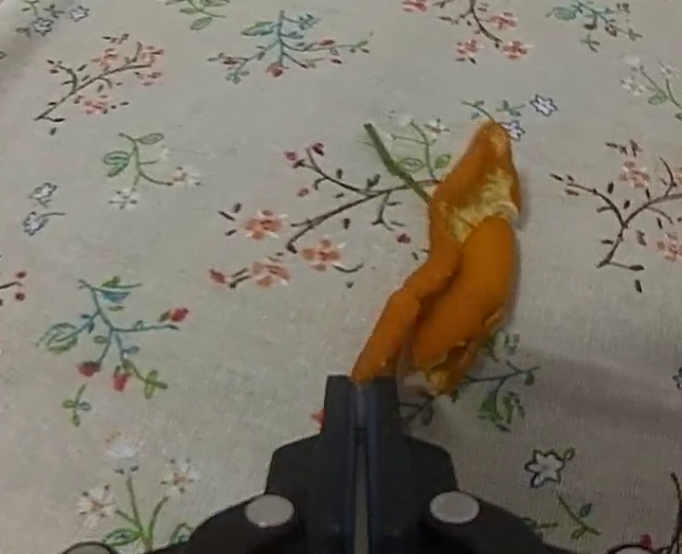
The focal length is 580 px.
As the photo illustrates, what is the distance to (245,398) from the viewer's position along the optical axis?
13.4cm

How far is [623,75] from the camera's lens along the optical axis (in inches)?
7.38

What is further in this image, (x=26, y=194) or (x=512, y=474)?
(x=26, y=194)

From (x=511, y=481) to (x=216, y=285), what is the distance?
0.09 meters

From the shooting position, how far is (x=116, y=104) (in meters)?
0.19

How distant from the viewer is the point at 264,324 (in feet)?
0.47

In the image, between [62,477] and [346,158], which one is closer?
[62,477]

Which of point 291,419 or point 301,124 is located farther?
point 301,124

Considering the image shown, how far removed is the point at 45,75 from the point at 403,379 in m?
0.18

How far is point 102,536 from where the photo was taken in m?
0.12

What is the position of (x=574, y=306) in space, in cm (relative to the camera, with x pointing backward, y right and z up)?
(-14.2, 6.0, -0.8)

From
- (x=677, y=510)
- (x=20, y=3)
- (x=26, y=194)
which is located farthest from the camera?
(x=20, y=3)

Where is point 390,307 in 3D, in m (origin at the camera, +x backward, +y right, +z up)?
(-0.136, 0.012, -0.007)

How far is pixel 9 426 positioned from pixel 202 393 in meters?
0.06

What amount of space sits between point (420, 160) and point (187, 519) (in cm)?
11.9

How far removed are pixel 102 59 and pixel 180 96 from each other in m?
0.05

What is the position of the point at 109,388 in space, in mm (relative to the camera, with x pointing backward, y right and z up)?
(-136, -58, -28)

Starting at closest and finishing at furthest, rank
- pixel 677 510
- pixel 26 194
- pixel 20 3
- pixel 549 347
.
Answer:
pixel 677 510 → pixel 549 347 → pixel 26 194 → pixel 20 3

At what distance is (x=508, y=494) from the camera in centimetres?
11.7

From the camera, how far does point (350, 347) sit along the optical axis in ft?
0.46

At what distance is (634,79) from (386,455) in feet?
0.56

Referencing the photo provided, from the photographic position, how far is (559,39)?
199 mm

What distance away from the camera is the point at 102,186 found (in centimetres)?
17.2
